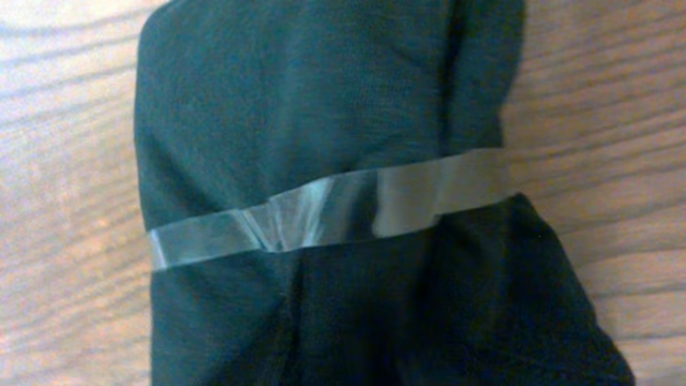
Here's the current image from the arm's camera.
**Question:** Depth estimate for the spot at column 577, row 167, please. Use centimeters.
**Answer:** 10.9 centimeters

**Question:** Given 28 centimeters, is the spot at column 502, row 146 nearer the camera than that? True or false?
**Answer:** true

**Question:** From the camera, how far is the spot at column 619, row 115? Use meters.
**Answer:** 0.108 meters

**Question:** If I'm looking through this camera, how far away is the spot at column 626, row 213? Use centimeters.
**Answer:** 10.4 centimeters

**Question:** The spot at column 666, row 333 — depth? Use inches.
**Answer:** 3.9 inches

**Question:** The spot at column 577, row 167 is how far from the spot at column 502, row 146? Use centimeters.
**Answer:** 2.4 centimeters

